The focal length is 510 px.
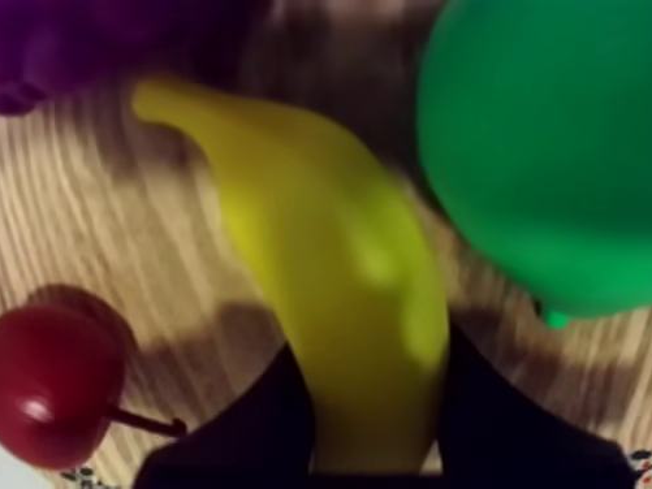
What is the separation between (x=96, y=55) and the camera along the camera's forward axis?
7.7cm

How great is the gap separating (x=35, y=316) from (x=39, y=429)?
0.031m

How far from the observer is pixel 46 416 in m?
0.113

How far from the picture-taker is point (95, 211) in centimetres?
13.6

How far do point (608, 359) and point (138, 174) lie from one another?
0.481 ft

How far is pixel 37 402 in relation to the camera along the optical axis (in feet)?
0.368

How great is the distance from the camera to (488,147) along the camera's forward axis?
0.069m

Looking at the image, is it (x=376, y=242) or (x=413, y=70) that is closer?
(x=376, y=242)

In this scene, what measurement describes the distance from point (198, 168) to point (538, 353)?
0.357ft

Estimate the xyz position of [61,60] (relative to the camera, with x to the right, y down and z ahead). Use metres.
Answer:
(-0.047, -0.032, 0.075)

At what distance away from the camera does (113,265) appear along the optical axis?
0.142 meters

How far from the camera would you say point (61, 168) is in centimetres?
13.2

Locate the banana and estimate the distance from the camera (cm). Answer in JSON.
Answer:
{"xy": [332, 286], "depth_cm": 9.0}

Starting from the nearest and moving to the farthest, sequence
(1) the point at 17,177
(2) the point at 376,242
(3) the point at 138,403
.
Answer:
(2) the point at 376,242 → (1) the point at 17,177 → (3) the point at 138,403

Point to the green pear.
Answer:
(605, 142)

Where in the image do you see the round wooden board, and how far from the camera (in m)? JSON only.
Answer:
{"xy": [33, 234], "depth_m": 0.141}

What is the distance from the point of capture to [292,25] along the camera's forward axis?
110 mm

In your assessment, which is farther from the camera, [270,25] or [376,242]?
[270,25]

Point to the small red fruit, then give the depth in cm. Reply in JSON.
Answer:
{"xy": [46, 385], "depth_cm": 11.3}

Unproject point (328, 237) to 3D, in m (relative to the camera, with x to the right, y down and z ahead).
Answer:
(0.000, -0.001, 0.088)

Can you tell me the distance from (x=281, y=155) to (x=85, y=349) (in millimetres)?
81
